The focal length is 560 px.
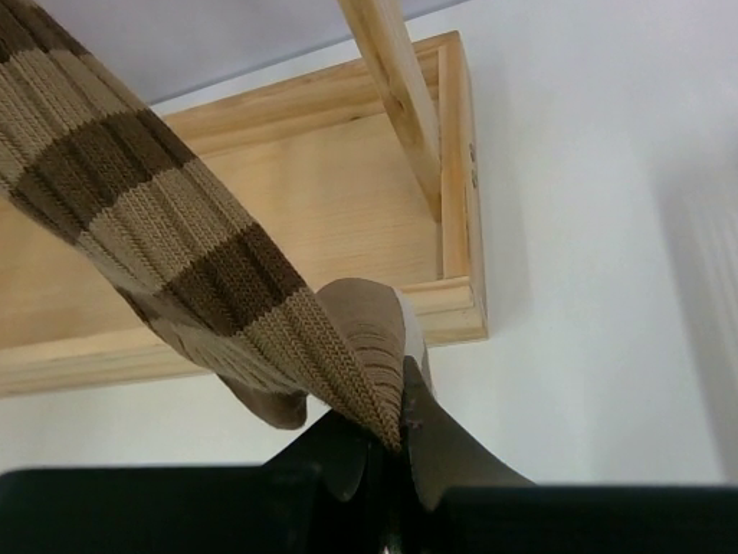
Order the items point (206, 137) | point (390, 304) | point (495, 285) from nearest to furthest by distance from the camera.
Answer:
point (390, 304)
point (495, 285)
point (206, 137)

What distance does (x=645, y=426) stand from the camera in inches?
11.28

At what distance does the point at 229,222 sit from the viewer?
94mm

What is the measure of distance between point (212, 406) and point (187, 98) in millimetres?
372

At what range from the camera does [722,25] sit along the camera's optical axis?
1.329 feet

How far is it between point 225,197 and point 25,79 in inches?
1.33

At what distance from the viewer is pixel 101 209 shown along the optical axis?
0.292ft

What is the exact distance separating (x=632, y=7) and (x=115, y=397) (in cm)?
51.0

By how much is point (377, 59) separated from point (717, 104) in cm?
24.5

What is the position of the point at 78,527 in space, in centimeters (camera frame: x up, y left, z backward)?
(-1.5, 1.7, -3.3)

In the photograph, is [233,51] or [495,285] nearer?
[495,285]

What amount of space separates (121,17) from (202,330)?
59.7 cm

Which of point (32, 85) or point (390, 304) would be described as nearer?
point (32, 85)

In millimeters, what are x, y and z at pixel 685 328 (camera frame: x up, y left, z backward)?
(-29, -177, -305)

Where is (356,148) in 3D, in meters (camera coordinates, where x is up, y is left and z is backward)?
(0.106, 0.010, -0.472)

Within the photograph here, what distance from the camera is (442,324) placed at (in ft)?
1.089

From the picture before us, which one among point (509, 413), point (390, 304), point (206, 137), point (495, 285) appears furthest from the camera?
point (206, 137)

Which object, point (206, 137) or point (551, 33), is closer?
point (551, 33)

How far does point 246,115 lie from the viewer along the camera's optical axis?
19.45 inches

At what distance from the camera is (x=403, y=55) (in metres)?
0.302

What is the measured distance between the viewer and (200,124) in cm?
50.7

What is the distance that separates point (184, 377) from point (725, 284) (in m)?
0.362

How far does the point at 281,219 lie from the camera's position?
461mm
